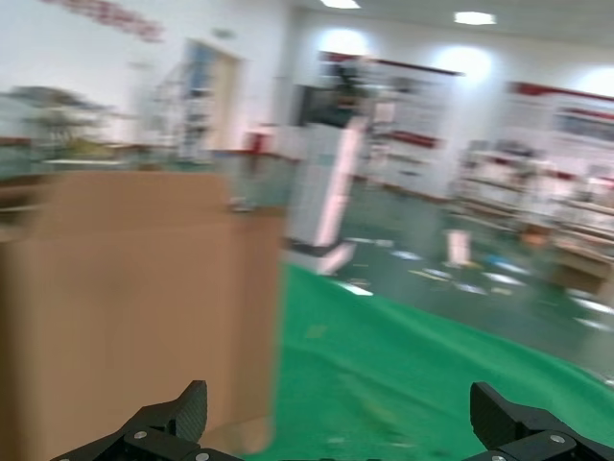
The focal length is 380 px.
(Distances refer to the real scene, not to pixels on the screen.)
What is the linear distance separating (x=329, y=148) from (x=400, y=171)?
4.54 meters

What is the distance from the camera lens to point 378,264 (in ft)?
11.09

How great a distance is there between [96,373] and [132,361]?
2.9 centimetres

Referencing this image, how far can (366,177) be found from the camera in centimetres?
679.7

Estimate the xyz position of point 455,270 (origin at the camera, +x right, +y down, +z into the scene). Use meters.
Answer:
(1.455, 0.374, 3.734)

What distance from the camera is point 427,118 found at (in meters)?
6.52

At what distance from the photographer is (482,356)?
28.37 inches

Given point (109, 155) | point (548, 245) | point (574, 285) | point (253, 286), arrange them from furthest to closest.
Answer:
point (548, 245) → point (109, 155) → point (574, 285) → point (253, 286)

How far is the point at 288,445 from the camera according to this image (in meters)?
0.43

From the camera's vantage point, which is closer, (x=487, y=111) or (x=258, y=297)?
(x=258, y=297)

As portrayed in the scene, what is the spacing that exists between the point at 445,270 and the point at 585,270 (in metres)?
1.55

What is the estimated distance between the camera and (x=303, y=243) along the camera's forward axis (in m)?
2.70

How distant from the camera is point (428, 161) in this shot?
6583 mm

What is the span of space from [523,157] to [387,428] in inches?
262.56

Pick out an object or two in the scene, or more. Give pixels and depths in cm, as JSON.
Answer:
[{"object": "brown cardboard wall", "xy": [135, 299], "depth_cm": 31.3}]

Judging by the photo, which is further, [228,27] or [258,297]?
[228,27]

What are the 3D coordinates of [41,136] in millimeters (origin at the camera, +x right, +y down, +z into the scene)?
(-2956, -1060, 4110)

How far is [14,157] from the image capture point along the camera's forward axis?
3.99 metres
